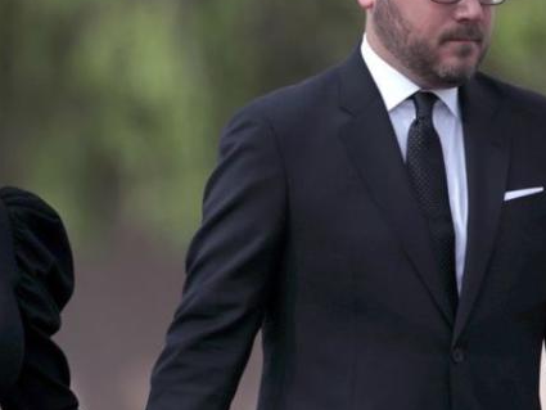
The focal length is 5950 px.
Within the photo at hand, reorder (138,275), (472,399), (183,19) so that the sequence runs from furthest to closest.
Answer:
1. (138,275)
2. (183,19)
3. (472,399)

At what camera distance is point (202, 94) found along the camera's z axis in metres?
37.2

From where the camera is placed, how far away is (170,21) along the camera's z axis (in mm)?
36911

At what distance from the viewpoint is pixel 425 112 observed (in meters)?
12.4

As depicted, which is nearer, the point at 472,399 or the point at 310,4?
the point at 472,399

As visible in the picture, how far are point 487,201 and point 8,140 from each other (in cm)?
2760

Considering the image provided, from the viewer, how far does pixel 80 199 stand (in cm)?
3995

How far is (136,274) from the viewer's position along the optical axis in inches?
2728

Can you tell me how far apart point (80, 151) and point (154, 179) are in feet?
4.17

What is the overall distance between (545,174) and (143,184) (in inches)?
1035

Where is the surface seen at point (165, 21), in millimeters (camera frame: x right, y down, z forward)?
(-669, -1139, 36910)

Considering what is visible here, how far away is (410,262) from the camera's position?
1206 cm

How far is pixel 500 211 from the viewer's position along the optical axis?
1225 cm

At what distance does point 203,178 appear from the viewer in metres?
37.2

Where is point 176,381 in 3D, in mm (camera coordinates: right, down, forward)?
(-199, 363, 12270)

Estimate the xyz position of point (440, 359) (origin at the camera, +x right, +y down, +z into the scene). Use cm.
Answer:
(34, 31, 1203)

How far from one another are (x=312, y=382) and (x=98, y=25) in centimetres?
2535

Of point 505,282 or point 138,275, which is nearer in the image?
point 505,282

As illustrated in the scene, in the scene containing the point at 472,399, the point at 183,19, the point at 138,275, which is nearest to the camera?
the point at 472,399

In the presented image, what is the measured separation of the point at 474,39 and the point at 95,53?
82.8ft

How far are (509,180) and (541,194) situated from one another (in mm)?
93

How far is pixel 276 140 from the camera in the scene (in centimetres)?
1231
